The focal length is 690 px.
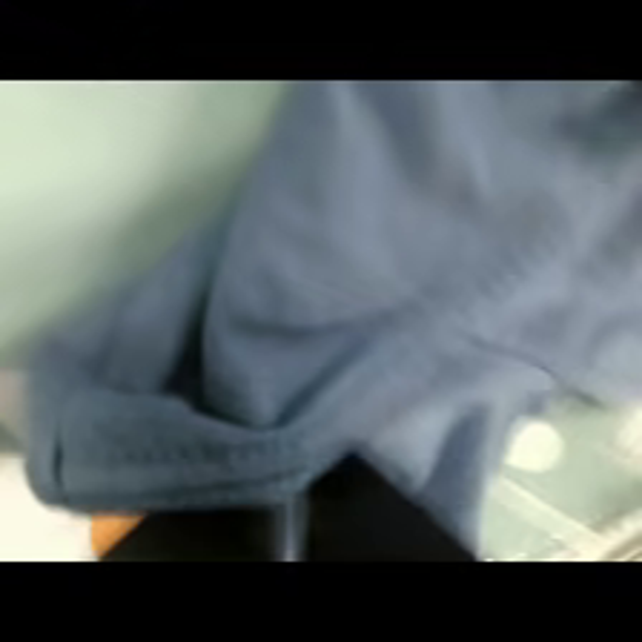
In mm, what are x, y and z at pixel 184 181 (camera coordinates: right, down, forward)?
(-20, -27, 123)

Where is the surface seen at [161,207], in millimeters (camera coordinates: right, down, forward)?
(-25, -22, 124)

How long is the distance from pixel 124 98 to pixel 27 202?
0.074 ft

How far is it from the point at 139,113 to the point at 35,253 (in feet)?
0.096

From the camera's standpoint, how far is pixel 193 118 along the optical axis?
0.117m

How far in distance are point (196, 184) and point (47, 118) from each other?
0.029m

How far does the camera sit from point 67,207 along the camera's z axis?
11.4cm

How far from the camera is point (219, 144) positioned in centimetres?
12.3

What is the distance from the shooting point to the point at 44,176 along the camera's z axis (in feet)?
0.357

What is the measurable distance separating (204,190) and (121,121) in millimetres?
21

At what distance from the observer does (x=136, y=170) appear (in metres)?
0.117

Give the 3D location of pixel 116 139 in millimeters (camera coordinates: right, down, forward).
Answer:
(-30, -31, 112)

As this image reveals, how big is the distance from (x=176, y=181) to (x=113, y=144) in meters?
0.014

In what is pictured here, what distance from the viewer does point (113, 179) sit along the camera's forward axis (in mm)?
115

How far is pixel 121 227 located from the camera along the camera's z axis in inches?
4.79

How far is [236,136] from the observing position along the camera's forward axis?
12.4cm

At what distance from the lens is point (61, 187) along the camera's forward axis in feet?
0.366
